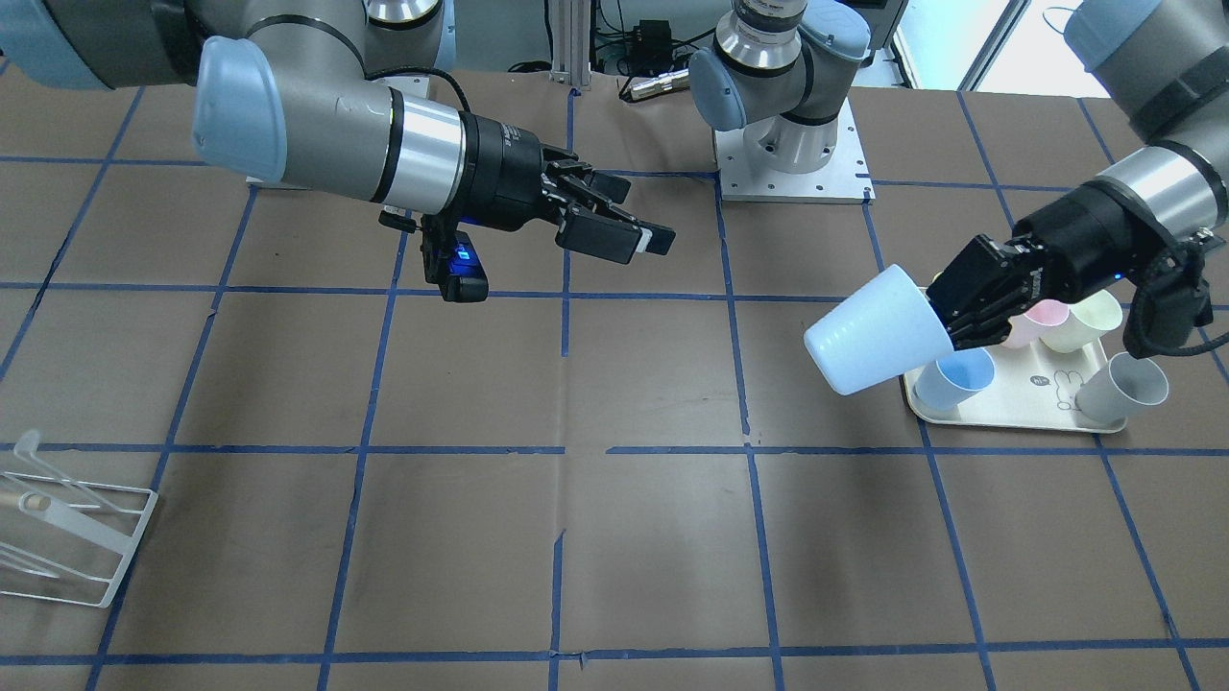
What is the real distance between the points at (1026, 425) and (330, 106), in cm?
90.8
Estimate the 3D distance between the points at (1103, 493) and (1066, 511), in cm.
6.5
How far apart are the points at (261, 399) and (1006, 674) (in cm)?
95.0
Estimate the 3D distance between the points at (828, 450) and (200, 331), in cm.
85.8
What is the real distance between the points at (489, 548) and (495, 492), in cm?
6.7
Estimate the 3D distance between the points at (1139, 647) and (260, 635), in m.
0.986
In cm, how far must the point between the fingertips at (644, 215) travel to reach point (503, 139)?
14.9
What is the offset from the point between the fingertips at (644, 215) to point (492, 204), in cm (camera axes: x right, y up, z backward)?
-11.1, -1.3, 9.9
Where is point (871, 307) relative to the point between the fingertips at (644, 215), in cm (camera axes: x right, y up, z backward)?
15.8, -8.4, 9.0
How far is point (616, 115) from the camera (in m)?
1.156
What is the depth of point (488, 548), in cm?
79.0
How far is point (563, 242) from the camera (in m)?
0.471
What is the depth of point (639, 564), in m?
0.787
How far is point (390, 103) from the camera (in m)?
0.422
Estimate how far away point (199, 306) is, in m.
0.936
